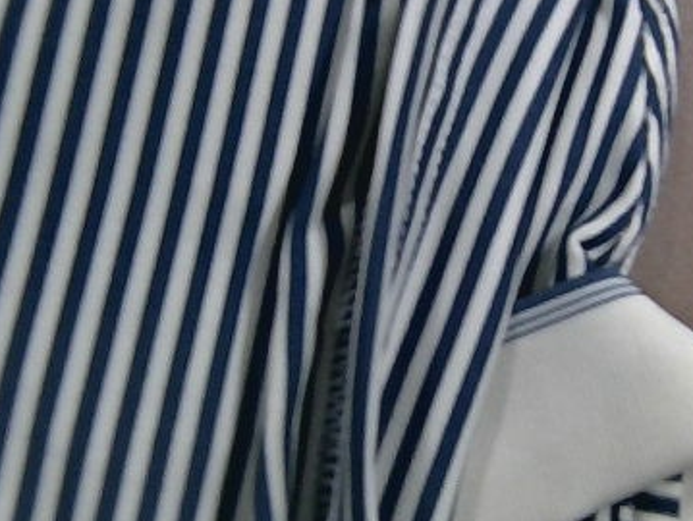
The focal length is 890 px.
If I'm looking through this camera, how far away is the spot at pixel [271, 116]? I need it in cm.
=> The spot at pixel [271, 116] sits about 15.1 cm away.
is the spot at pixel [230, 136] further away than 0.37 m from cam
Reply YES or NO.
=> NO
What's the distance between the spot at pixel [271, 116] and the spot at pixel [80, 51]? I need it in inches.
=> 1.2 in or so.
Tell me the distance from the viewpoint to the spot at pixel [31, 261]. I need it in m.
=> 0.143 m or so.
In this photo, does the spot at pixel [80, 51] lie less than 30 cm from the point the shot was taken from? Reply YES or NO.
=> YES
